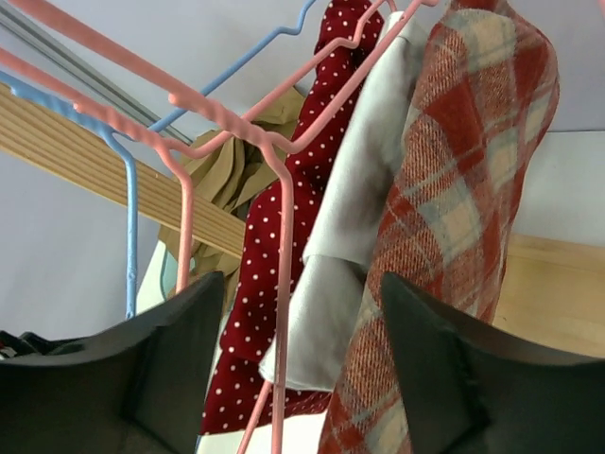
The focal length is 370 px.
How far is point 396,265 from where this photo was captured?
0.668 ft

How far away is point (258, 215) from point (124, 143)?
0.700 metres

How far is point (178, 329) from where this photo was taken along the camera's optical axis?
0.094m

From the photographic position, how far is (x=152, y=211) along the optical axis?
383mm

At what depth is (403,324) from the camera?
116mm

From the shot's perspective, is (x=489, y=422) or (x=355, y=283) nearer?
(x=489, y=422)

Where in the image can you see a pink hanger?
(286, 208)

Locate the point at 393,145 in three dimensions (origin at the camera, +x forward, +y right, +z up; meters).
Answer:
(0.254, 0.060, 0.059)

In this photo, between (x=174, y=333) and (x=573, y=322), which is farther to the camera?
(x=573, y=322)

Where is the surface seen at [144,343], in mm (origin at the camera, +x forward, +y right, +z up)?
(78, -34, -24)

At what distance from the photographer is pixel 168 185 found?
39.3cm

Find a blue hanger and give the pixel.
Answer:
[129,218]

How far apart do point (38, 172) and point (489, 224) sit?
775 millimetres

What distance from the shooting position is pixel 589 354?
1.398 ft

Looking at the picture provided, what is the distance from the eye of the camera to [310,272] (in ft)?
0.727

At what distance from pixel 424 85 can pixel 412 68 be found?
0.107 feet

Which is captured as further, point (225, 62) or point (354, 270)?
point (225, 62)

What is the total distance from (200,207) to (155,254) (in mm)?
496

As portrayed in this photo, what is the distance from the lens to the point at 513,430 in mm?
59
